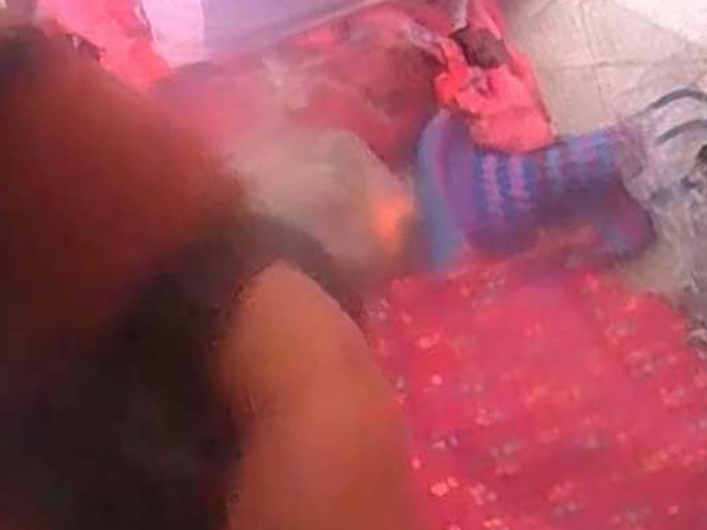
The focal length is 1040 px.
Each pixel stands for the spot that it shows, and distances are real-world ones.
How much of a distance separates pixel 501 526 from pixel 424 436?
9.3 cm

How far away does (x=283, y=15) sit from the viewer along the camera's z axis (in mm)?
1004

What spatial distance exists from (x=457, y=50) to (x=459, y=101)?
0.241 ft

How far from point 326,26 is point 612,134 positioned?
0.298 meters

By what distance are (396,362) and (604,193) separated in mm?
253

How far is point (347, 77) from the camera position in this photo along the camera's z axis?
3.337 feet

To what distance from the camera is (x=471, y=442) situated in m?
0.844

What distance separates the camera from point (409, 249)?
0.921 m

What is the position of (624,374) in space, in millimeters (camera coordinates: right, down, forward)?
(217, 85, 841)

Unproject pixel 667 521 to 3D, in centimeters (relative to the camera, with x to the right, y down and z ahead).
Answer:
(23.0, 18.4, 78.1)

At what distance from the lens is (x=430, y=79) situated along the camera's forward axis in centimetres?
103.1

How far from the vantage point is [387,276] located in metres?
0.907

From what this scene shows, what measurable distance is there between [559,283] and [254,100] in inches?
13.56

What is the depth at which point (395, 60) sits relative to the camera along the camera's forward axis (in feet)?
3.359

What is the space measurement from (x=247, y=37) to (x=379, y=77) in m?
0.136

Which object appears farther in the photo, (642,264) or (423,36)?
(423,36)

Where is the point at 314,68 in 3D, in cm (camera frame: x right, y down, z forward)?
(-3.9, -19.6, 101.2)

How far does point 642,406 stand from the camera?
81.8 cm

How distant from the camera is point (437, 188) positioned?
3.186ft
